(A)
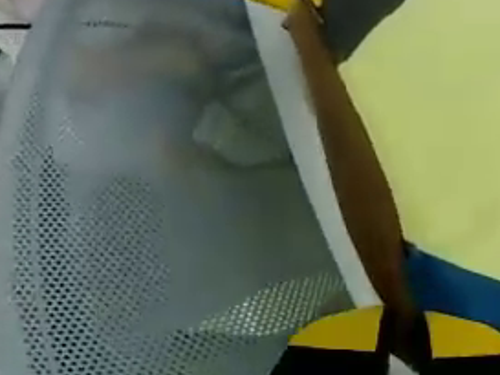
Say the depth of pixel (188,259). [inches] 8.0 inches.
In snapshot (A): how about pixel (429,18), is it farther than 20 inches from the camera No.
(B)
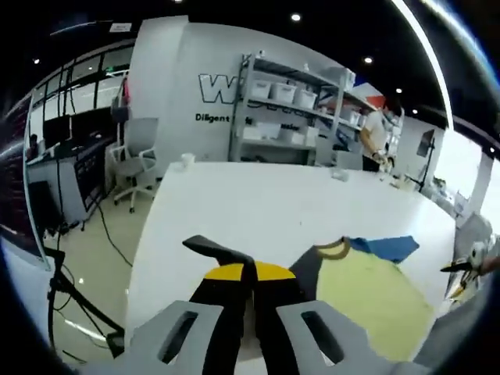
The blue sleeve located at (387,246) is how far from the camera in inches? 16.8 inches.
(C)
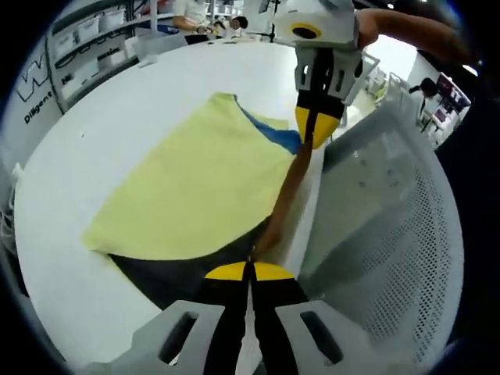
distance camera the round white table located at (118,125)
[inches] 11.1 inches.
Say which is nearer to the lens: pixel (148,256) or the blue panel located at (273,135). Pixel (148,256).
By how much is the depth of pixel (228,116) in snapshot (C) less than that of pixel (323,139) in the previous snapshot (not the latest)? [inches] 73.4 inches.
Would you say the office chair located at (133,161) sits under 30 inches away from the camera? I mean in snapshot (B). No.
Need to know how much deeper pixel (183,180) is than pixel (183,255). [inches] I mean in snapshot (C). 2.1 inches.
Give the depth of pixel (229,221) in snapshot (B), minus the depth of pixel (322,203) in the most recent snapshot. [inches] 10.4 inches.
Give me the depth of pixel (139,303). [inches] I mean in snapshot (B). 7.9 inches.
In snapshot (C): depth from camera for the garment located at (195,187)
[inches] 8.3 inches.
